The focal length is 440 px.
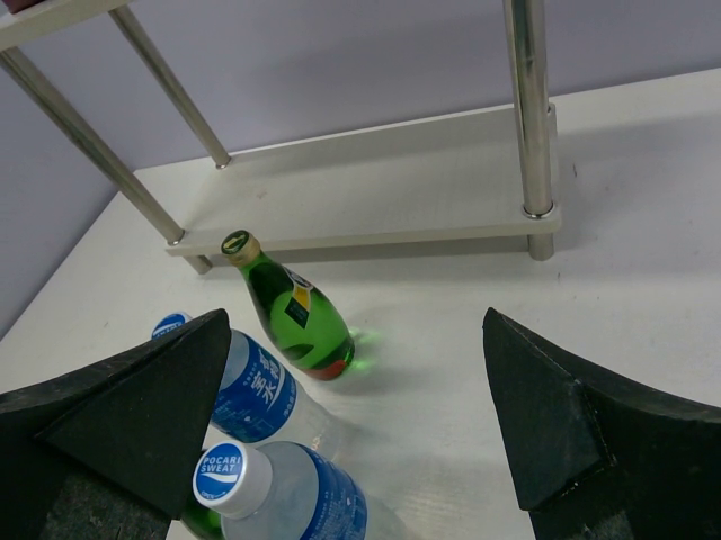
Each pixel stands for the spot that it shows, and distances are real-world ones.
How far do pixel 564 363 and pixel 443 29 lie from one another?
0.609m

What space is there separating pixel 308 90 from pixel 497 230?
439 millimetres

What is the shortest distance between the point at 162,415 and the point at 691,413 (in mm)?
104

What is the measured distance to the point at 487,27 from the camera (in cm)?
58.2

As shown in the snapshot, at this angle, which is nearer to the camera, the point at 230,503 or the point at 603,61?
the point at 230,503

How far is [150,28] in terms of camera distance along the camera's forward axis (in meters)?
0.682

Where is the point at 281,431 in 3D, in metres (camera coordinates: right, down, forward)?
(-0.066, 0.122, 0.329)

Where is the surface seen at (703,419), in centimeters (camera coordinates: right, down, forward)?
(4.4, 2.0, 5.8)

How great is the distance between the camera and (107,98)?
2.658 feet

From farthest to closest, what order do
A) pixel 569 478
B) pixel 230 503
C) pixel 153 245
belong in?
pixel 153 245 → pixel 230 503 → pixel 569 478

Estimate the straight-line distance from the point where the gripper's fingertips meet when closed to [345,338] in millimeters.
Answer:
297

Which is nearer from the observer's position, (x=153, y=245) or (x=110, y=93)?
(x=153, y=245)

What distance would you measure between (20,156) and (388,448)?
805mm

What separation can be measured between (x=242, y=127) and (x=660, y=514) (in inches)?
33.07

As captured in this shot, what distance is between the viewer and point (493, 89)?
647 mm

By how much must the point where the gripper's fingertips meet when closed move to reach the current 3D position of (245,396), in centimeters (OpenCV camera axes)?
(-7.7, 6.7, 14.4)

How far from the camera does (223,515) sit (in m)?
0.199

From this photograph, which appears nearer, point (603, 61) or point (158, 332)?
point (158, 332)

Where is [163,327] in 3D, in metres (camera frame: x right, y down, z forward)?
(-0.126, 0.037, 0.269)

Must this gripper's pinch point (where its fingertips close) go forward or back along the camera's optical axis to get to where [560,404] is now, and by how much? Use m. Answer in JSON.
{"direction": "back", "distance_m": 0.063}

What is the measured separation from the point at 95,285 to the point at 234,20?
472mm

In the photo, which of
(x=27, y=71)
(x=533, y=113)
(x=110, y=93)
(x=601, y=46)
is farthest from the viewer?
(x=110, y=93)

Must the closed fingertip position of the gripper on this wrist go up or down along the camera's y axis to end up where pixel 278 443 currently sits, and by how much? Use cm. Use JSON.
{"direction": "down", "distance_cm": 7.8}

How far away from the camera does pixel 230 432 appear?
1.020ft

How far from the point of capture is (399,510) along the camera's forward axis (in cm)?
35.7

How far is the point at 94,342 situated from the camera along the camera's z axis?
24.66 inches

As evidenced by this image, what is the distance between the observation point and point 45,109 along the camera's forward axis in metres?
0.449
